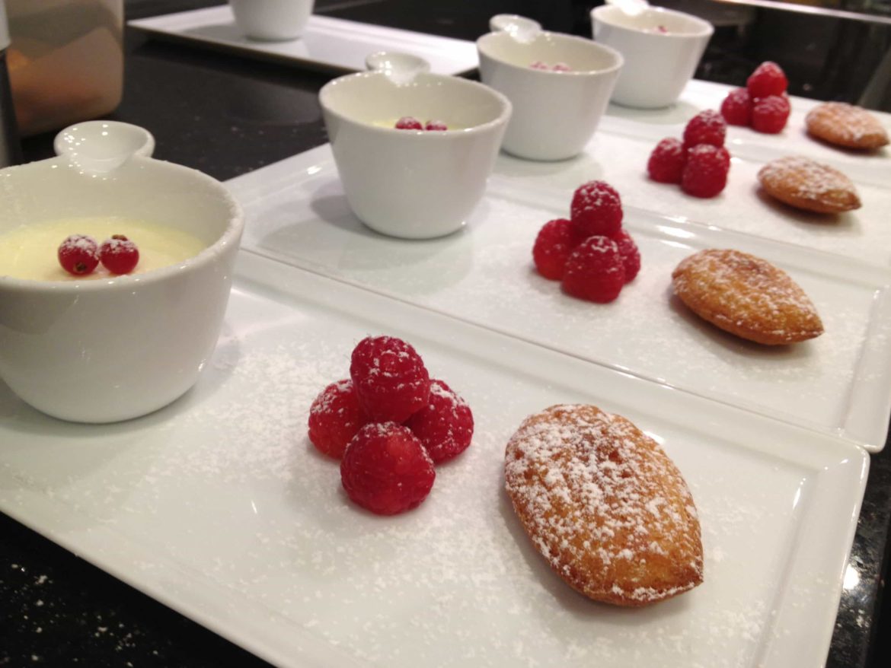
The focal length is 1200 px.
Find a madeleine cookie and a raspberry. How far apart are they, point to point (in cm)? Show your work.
Madeleine cookie: at (604, 505), depth ~ 29.8 cm
Raspberry: at (387, 469), depth ~ 29.9 cm
Offset in the image plane ~ 5.5 cm
Depth offset = 29.9 - 29.8 = 0.1 cm
Straight-line distance = sqrt(offset in the image plane**2 + depth offset**2) = sqrt(5.5**2 + 0.1**2) = 5.5 cm
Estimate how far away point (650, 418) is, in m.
0.339
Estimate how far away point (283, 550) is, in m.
0.296
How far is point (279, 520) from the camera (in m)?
0.302
